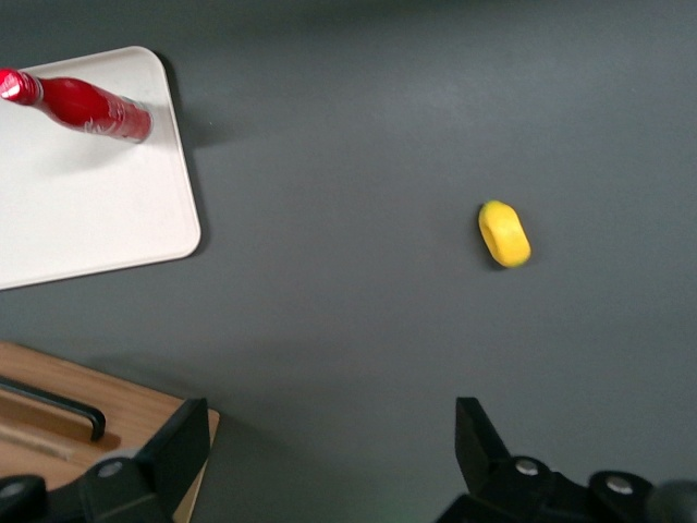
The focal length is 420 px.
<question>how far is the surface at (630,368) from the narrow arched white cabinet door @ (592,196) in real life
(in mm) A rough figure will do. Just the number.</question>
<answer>Not visible</answer>
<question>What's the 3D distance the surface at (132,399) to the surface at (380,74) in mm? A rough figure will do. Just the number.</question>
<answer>535</answer>
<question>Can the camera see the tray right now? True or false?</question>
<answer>True</answer>
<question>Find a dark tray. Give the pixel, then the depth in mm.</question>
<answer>No dark tray in view</answer>
